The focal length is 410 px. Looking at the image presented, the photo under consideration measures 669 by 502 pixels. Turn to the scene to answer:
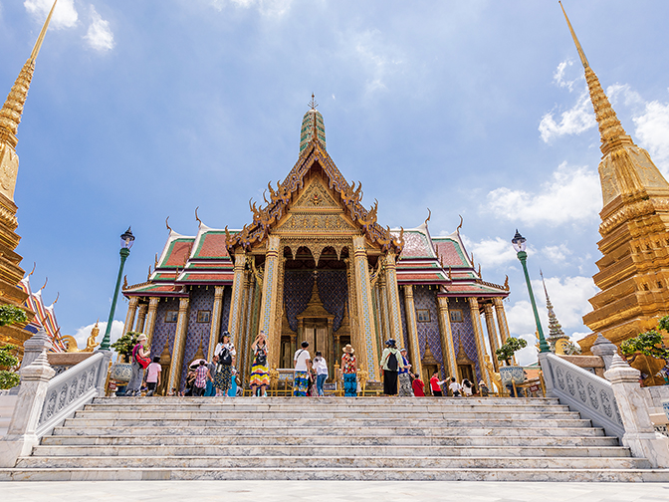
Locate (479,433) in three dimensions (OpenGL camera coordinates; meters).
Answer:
(2.13, -2.70, -6.25)

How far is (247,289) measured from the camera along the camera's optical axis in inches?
545

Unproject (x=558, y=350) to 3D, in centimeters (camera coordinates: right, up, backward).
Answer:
(1013, -446, -1904)

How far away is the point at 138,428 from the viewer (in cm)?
631

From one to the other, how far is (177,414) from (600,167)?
1846 cm

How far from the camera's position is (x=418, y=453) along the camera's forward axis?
18.3 ft

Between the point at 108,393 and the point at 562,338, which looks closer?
the point at 108,393

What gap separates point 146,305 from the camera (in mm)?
18495

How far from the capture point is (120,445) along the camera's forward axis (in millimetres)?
5748

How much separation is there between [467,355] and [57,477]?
53.2ft

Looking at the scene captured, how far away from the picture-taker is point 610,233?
15.4 metres

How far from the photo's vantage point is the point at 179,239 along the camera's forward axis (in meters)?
21.7

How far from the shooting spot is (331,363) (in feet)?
51.5

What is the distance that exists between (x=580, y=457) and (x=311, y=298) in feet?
38.4

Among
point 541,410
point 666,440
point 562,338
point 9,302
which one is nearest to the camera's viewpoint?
point 666,440

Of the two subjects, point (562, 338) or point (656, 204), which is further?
point (562, 338)

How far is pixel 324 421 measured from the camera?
21.9ft

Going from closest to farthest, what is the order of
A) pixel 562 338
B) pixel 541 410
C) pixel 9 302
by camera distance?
1. pixel 541 410
2. pixel 9 302
3. pixel 562 338

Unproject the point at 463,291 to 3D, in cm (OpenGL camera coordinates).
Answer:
(583, -182, -1889)

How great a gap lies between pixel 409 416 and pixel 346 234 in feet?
23.8

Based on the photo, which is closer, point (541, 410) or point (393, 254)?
point (541, 410)

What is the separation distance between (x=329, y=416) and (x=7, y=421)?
477 centimetres

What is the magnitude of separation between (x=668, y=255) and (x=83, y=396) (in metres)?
16.2
